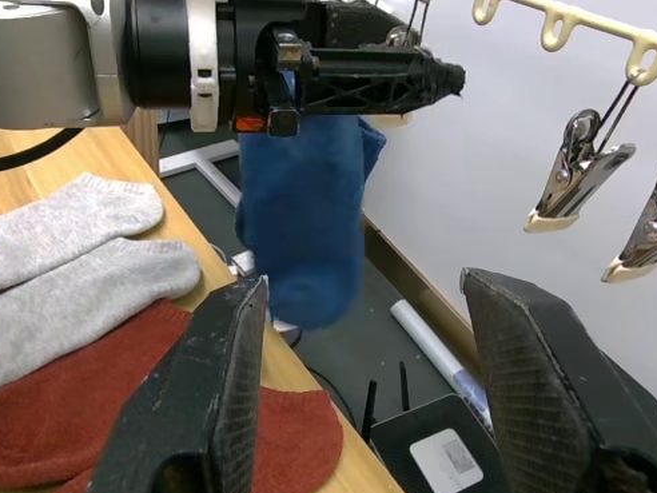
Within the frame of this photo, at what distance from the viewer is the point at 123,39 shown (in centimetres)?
19.1

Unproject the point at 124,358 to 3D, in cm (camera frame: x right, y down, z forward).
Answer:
(-12.8, 7.1, 33.1)

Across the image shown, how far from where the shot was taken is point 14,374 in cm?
30.3

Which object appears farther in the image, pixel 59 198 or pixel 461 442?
pixel 461 442

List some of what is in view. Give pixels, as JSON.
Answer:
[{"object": "blue sock", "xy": [299, 229]}]

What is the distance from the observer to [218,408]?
6.5 cm

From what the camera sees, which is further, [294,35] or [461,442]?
[461,442]

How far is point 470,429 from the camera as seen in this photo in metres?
0.996

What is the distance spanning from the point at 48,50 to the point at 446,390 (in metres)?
1.045

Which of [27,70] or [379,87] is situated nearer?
[27,70]

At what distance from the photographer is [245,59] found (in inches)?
7.82

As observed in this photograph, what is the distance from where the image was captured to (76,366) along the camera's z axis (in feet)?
1.041

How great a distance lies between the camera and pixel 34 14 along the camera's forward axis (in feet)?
0.564

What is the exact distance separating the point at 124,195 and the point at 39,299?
0.121 m

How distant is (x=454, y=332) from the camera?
1150mm

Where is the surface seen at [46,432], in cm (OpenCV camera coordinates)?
(-15.5, 10.2, 28.7)

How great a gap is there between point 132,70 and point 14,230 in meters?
0.258

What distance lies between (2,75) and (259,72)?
91mm
